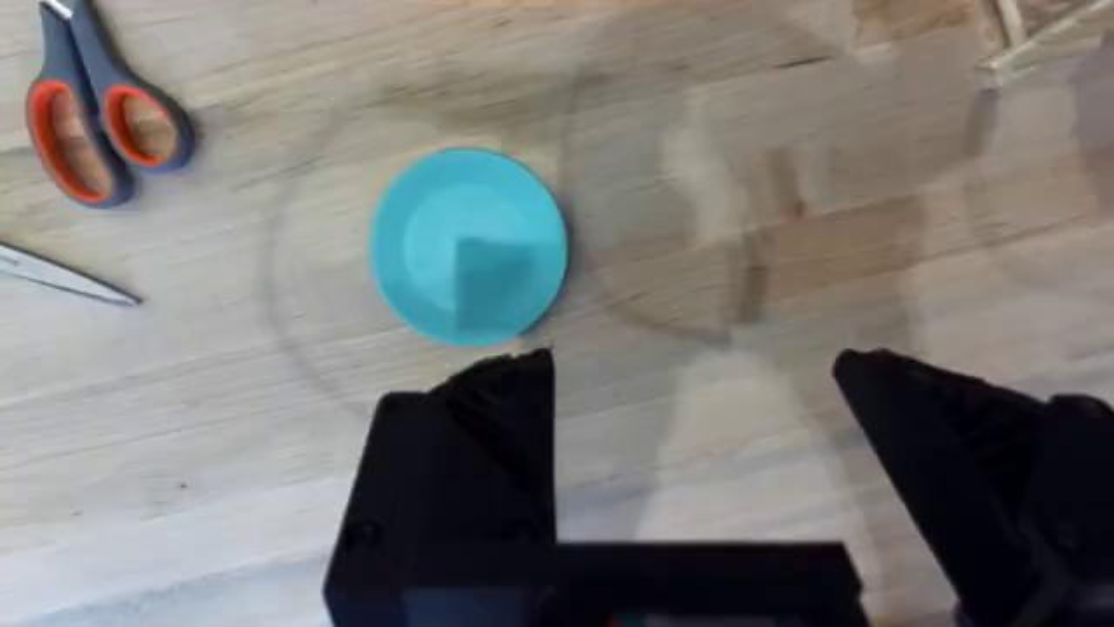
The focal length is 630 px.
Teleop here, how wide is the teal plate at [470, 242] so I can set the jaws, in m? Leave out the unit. 0.113
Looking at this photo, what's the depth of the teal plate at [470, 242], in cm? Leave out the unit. 37.3
